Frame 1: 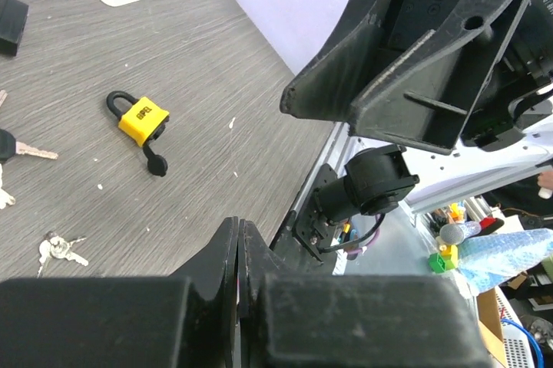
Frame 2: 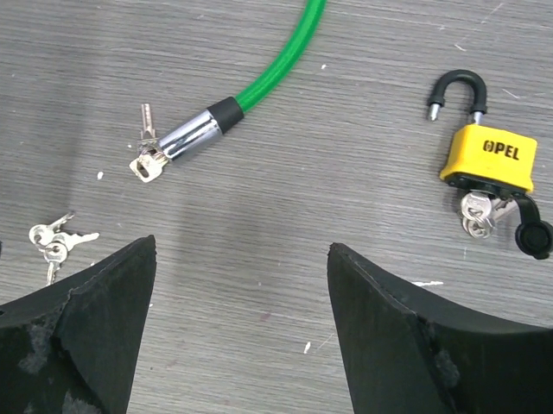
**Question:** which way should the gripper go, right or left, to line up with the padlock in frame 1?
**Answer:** left

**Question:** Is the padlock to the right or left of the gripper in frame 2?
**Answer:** right

